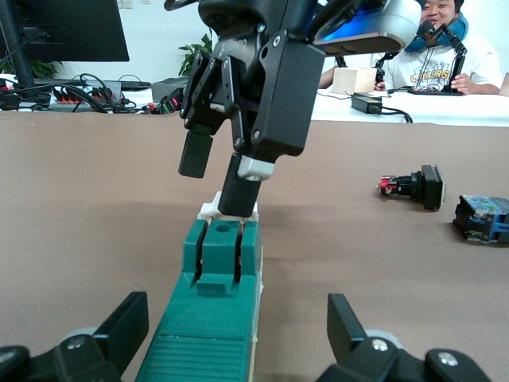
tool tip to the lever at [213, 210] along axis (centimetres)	4
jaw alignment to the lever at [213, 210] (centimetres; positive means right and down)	-2, -5
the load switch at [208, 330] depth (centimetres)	14
